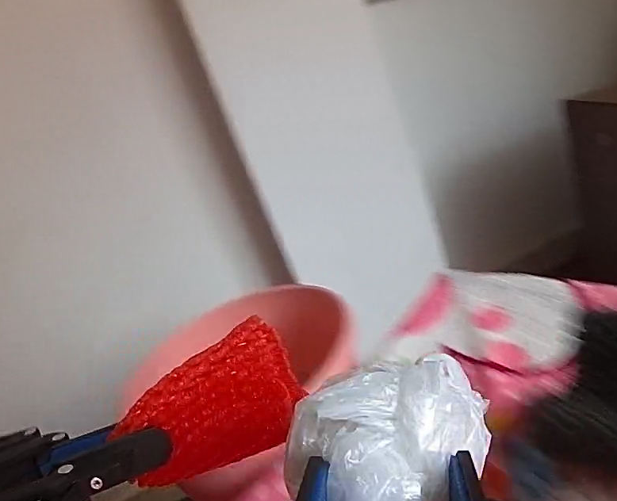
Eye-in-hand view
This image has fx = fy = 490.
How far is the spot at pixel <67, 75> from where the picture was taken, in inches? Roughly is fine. 30 inches
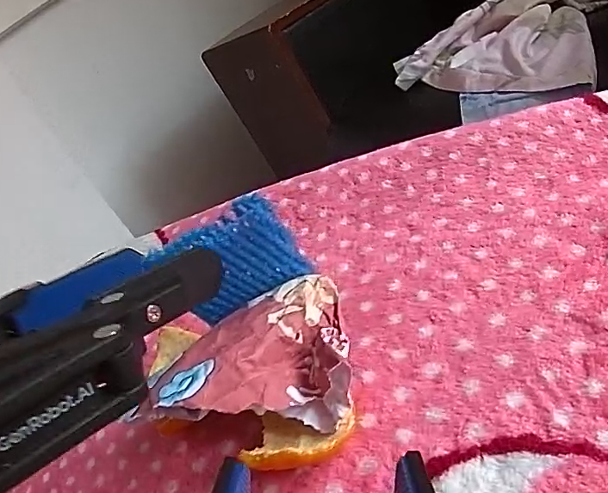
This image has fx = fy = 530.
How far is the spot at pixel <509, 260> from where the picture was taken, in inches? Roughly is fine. 9 inches
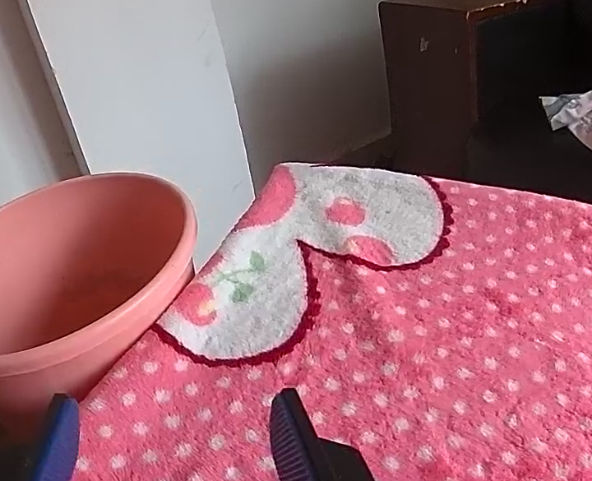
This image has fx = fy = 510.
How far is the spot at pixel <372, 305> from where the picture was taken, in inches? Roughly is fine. 11 inches
